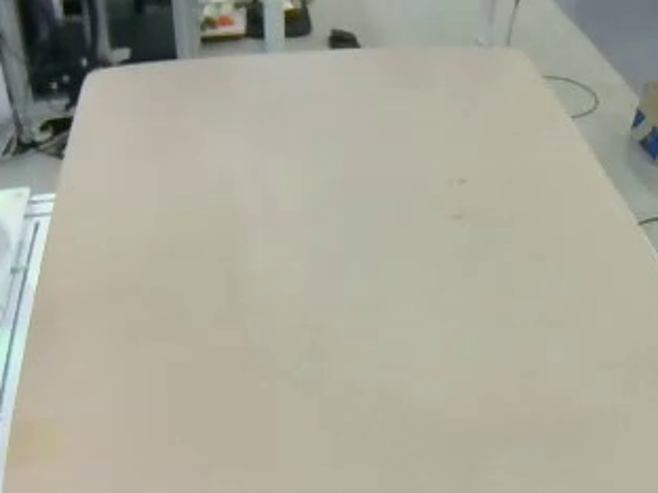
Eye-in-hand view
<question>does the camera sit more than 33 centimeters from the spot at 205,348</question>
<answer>Yes.</answer>
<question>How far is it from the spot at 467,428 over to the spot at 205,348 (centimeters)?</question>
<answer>I'd say 22.4 centimeters.</answer>
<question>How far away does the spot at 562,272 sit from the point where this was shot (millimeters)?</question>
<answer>Around 690 millimeters.</answer>
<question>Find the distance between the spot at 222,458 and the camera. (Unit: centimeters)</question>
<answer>54.0 centimeters, roughly.</answer>
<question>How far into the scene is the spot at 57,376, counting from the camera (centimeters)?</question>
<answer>It's roughly 60.1 centimeters from the lens.</answer>
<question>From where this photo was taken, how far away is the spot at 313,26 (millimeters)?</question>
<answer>Around 3150 millimeters.</answer>
